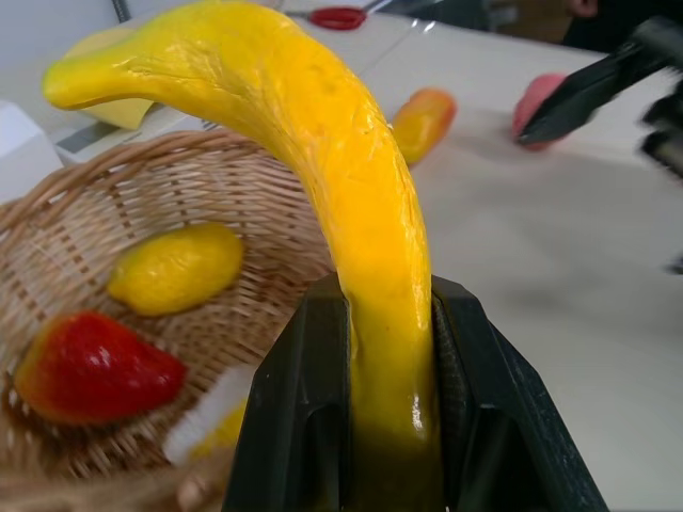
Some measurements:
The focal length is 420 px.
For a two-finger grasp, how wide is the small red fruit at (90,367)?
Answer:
6 centimeters
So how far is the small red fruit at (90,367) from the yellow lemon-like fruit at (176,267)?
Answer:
7 centimeters
